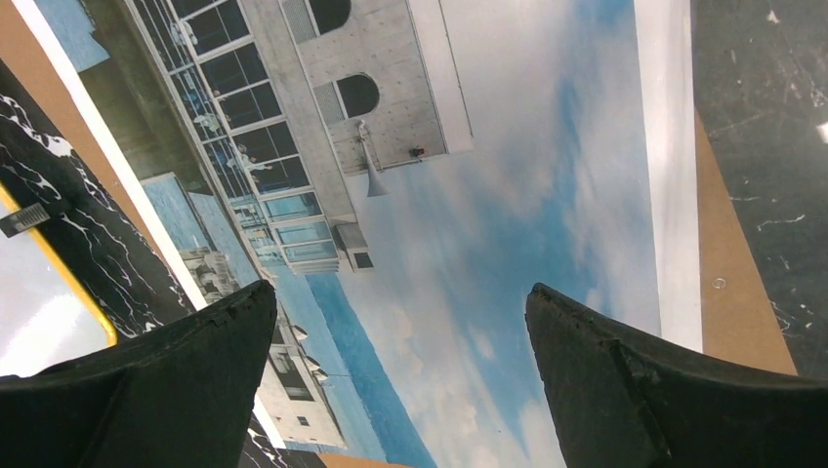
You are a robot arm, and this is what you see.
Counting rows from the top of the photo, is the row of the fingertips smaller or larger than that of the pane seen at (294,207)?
larger
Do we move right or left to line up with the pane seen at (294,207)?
left
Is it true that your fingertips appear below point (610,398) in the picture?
no
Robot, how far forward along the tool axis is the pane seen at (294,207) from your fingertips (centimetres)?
7.1 cm
